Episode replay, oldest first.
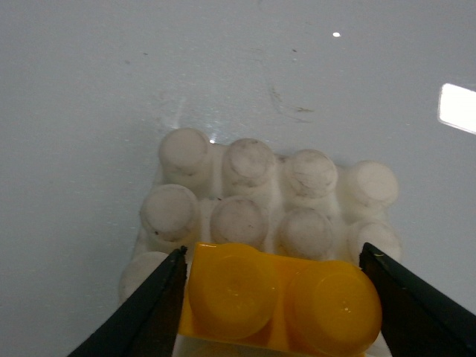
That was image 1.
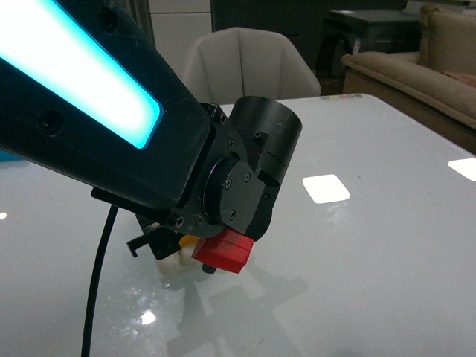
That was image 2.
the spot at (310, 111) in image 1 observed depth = 19.6 centimeters
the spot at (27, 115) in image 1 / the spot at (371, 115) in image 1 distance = 21.9 centimeters
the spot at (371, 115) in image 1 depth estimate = 20.0 centimeters
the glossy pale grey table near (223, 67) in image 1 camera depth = 20.7 centimeters
